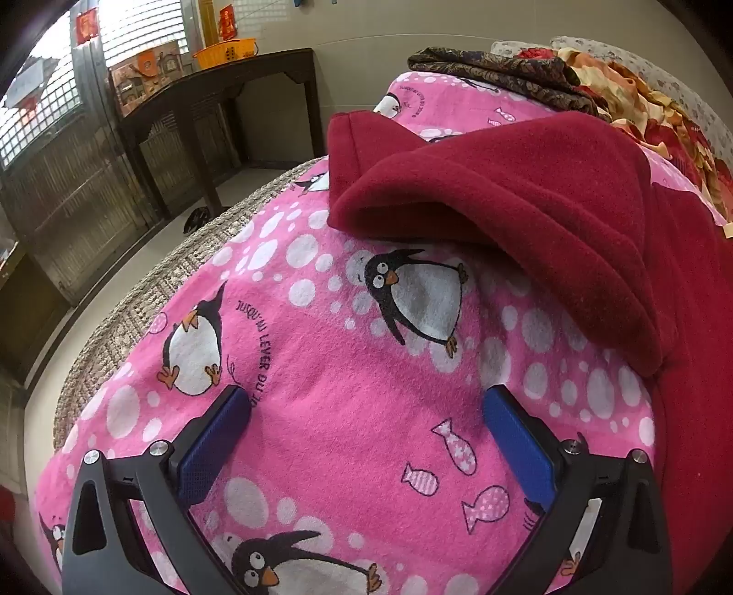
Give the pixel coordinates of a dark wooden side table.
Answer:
(217, 78)

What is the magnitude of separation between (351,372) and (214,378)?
0.056 m

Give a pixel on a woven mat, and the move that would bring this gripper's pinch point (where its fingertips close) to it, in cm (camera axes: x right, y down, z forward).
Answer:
[151,293], offset (-13.8, -4.4, 1.2)

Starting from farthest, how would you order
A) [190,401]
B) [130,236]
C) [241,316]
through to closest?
1. [130,236]
2. [241,316]
3. [190,401]

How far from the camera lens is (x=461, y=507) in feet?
0.244

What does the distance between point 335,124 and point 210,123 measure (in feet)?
6.625

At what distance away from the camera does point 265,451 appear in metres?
0.085

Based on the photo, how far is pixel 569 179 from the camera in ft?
0.224

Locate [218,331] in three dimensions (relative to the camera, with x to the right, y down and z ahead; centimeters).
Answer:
(-6.6, 1.1, 11.3)

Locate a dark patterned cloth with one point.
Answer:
[495,73]

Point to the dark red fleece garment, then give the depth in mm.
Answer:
(527, 192), 67 mm

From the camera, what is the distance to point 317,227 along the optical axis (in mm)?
150

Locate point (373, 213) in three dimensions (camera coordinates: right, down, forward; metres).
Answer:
(0.002, -0.035, 0.103)

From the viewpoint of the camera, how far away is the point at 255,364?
0.105 m

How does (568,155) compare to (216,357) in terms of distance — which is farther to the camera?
(216,357)

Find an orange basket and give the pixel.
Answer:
(225,53)

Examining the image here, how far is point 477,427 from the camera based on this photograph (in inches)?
3.64

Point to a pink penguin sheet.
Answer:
[321,366]

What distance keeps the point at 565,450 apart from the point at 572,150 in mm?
102

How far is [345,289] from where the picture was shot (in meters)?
0.126

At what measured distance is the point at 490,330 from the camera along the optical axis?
115mm

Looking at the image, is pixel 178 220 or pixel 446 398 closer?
pixel 446 398

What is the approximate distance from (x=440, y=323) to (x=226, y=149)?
2260mm
